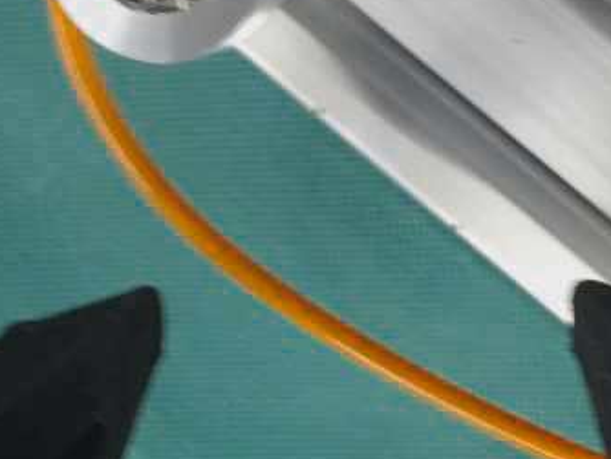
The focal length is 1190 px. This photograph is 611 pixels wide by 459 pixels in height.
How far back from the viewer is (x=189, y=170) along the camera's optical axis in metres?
0.240

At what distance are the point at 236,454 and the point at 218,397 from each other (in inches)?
0.52

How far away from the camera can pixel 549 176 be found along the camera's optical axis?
19.9cm

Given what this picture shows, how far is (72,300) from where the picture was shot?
25.3 cm

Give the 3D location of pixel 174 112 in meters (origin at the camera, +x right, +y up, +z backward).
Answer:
(-0.026, 0.023, -0.238)

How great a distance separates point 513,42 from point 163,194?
6.3cm

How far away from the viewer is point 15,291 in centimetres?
25.6

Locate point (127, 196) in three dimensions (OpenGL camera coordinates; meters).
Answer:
(-0.036, 0.007, -0.245)

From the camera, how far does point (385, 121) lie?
0.658 ft

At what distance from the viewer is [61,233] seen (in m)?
0.250

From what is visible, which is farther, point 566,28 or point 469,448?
point 469,448

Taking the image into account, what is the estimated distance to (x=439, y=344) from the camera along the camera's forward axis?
23.6cm

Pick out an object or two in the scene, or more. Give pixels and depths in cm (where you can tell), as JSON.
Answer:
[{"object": "orange band", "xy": [335, 328]}, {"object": "rail", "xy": [553, 37], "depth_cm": 19.1}]

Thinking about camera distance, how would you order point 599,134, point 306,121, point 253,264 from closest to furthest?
1. point 253,264
2. point 599,134
3. point 306,121

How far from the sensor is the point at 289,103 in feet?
0.762

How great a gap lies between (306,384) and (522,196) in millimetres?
70

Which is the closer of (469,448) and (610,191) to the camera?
(610,191)
